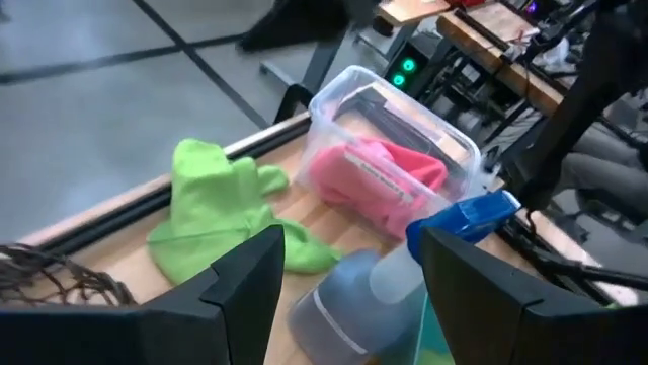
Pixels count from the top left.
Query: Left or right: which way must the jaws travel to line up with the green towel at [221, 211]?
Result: Left, I think.
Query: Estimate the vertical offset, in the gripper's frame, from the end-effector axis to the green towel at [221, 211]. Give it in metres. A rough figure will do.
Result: The gripper should go 0.12 m down.
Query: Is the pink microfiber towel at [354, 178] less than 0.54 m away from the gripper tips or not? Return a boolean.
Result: True
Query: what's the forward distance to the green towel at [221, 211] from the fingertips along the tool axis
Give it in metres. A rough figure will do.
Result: The green towel at [221, 211] is 0.28 m ahead.
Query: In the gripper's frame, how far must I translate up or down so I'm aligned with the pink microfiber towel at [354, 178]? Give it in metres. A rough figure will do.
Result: Go 0.10 m down.
